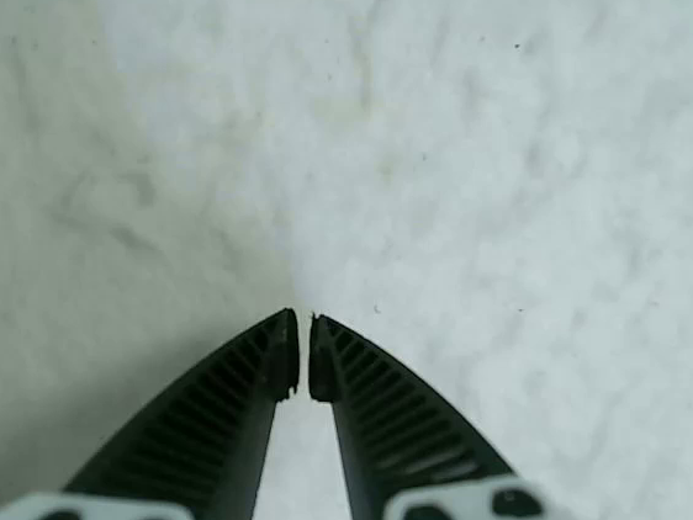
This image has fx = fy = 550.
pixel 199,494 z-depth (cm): 8.5
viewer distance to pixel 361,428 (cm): 9.9
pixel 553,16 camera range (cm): 17.2
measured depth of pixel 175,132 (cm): 14.8
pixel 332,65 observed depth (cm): 15.8
